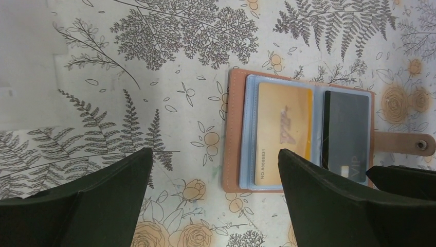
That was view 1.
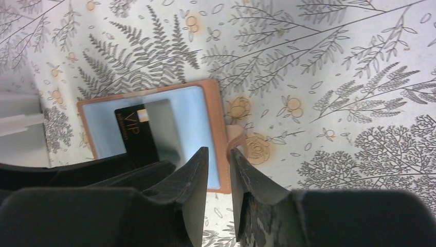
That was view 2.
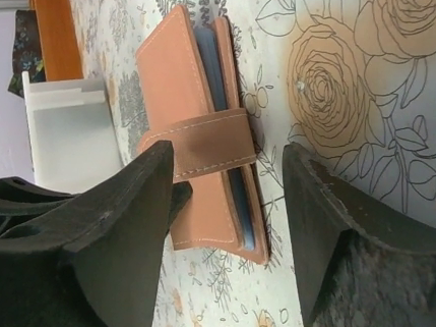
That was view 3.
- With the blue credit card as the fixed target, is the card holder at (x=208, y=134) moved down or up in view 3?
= up
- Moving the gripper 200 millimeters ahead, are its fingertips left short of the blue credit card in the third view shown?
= Nope
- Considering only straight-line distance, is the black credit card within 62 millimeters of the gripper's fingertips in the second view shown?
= Nope
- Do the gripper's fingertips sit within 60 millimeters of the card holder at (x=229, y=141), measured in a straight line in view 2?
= Yep
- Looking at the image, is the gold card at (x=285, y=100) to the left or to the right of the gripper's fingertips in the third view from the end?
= right
